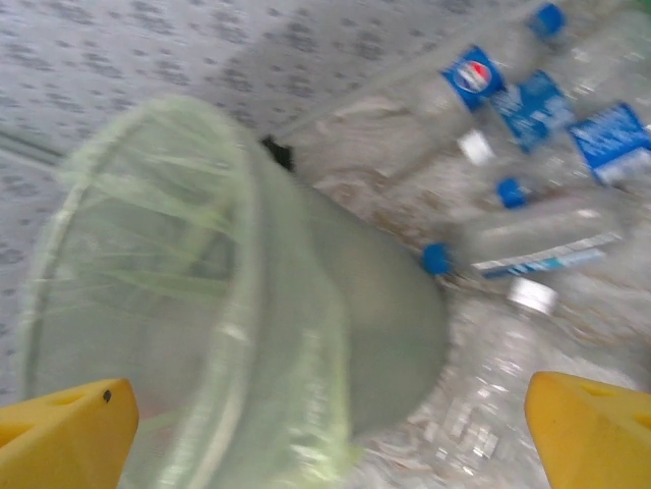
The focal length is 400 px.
Along the viewing direction, how far away is the bin @ [336, 307]? Tell me briefly.
Answer:
190 millimeters.
hand lined up w/ the bin @ [336, 307] to within 20 millimeters? (Y/N)
Answer:
N.
